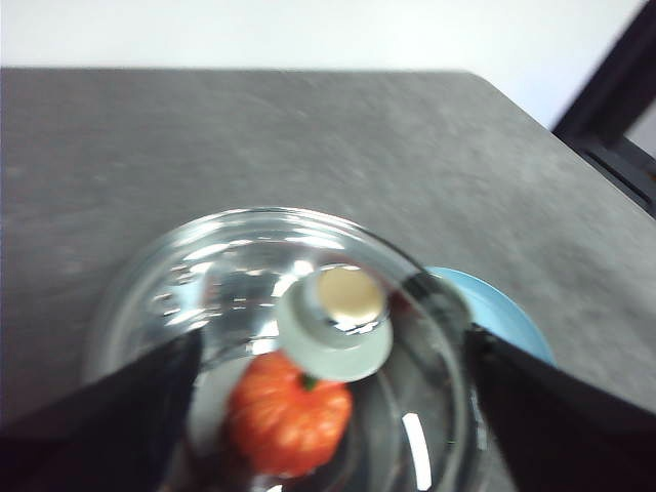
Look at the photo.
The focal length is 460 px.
If someone slid the pumpkin at x=287, y=412 over to the lid knob at x=336, y=321, would it travel up or down in the frame?
up
To widen the gripper's gap from the pumpkin at x=287, y=412, is a move to the left or to the right needed?
right
